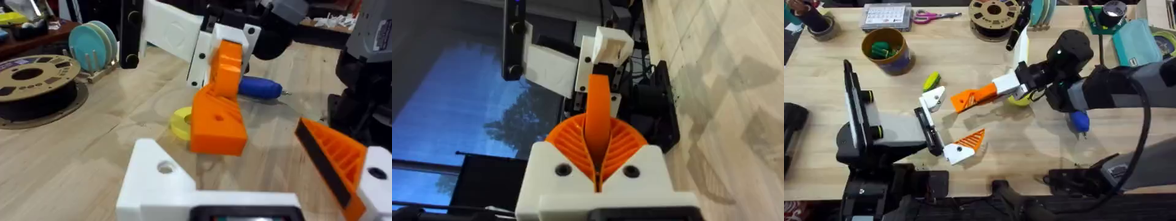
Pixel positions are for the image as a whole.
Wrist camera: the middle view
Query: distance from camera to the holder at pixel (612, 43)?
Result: Approximately 23.8cm.
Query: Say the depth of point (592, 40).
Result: Approximately 27.5cm.
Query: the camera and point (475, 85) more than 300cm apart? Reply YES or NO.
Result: NO.
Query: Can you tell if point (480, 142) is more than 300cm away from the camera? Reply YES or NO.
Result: NO.
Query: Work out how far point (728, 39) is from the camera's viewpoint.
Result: Approximately 31.9cm.
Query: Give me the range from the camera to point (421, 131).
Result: Approximately 204.1cm.
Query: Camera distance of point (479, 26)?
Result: Approximately 265.1cm.
